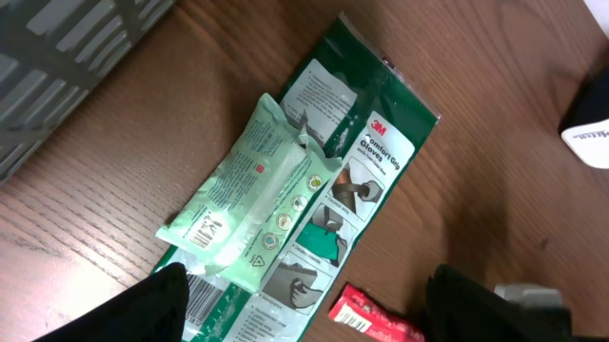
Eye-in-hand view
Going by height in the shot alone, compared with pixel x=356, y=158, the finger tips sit lower.
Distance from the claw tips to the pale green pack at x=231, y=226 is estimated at 13 cm.
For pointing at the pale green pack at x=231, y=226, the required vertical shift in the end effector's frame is down.
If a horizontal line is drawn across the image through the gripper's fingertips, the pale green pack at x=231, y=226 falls above it.
